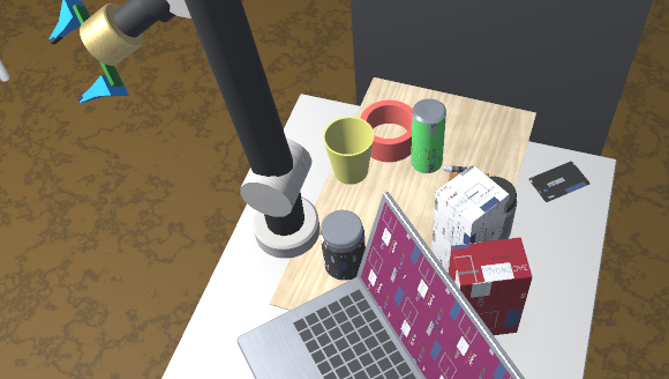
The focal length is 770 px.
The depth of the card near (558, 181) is 4.2 feet.
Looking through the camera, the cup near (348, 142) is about 4.2 feet away.
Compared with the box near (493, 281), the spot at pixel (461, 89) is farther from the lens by 2.5 feet.
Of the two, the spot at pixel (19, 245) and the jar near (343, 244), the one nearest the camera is the jar near (343, 244).
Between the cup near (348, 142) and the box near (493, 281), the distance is 1.3 feet.
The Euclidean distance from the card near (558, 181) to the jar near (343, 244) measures 1.3 feet.
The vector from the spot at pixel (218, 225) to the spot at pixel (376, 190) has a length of 2.8 feet.
